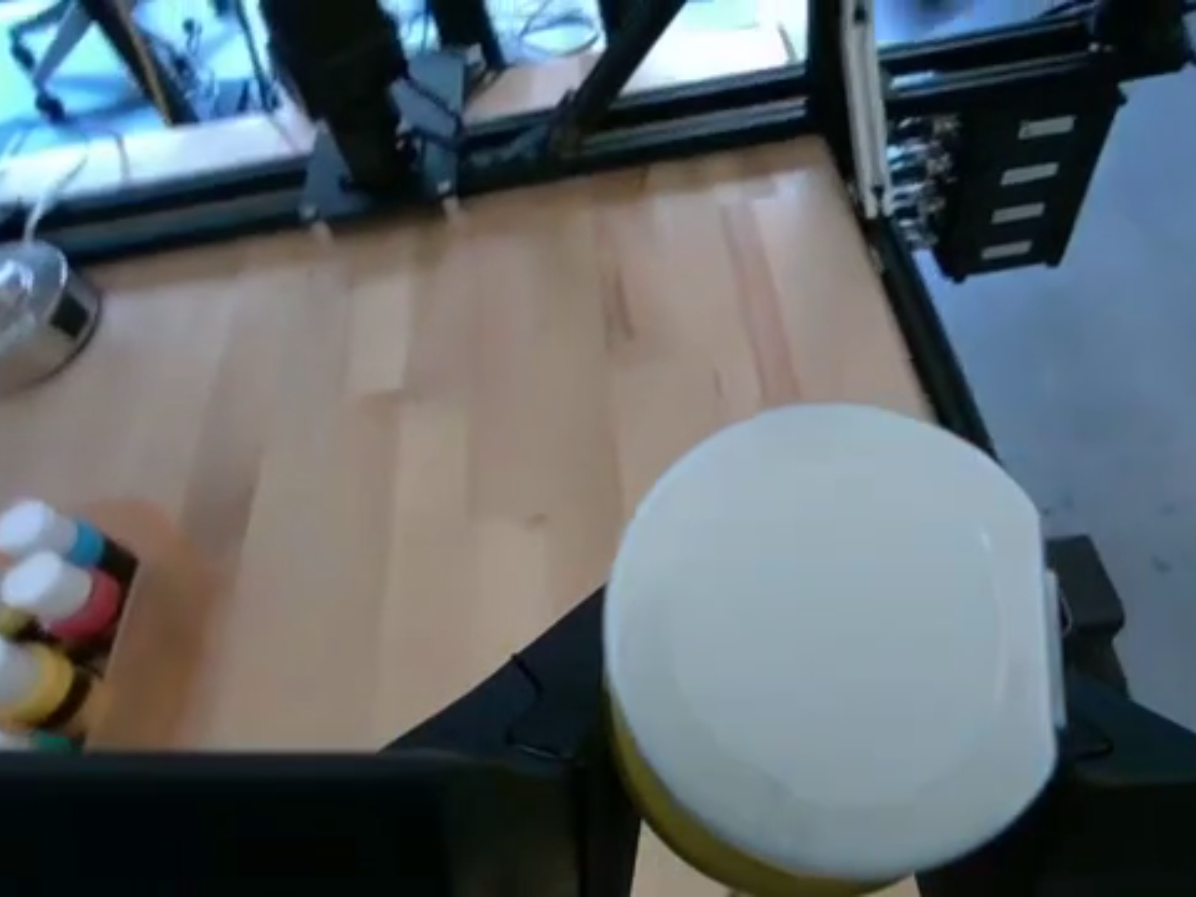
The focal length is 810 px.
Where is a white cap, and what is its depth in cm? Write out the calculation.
Pixel: (46, 586)
Edges: (33, 613), (60, 559)
Apparent size = √((60 - 33)² + (613 - 559)²) = 60 px
Actual size ≈ 2.6 cm
Distance = focal length · actual size / apparent size = 810 · 2.6 / 60 = 35.1 cm
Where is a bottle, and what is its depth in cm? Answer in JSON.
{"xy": [18, 681], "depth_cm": 35.9}
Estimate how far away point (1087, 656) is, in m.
0.36
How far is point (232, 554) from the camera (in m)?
0.49
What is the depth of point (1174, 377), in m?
1.47
